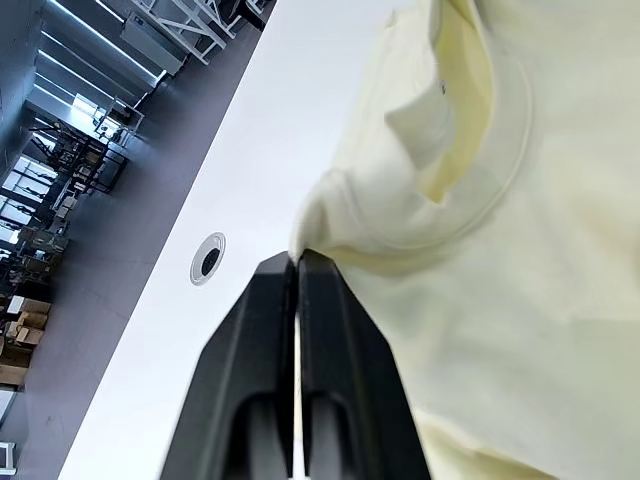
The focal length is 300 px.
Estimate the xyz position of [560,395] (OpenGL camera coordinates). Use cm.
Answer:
(7.6, -4.5, -9.5)

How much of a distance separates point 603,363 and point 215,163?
0.510 m

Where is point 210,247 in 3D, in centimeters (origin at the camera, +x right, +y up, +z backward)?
(-13.3, 0.7, -37.2)

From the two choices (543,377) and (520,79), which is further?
(520,79)

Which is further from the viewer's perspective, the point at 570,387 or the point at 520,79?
the point at 520,79

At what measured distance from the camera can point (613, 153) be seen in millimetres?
113

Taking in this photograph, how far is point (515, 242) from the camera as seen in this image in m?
0.119

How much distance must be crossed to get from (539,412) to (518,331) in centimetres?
2.6

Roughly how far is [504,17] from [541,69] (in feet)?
0.193

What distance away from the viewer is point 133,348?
0.407m

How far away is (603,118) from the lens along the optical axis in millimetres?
121

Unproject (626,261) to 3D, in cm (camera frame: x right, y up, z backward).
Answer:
(10.2, -0.3, -10.0)

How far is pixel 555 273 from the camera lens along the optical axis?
0.108 meters

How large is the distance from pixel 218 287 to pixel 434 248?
247 millimetres

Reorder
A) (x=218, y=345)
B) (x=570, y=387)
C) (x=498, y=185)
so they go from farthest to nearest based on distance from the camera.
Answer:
(x=498, y=185) → (x=570, y=387) → (x=218, y=345)

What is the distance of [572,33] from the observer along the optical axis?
0.146 m

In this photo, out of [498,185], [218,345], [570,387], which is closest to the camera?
[218,345]

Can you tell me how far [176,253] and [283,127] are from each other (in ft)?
0.786

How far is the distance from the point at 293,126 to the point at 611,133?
0.952 ft

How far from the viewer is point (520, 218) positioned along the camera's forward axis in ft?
0.399

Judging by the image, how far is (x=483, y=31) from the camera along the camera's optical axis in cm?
17.8

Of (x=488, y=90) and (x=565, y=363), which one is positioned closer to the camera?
(x=565, y=363)

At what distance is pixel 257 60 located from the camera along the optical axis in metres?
0.564
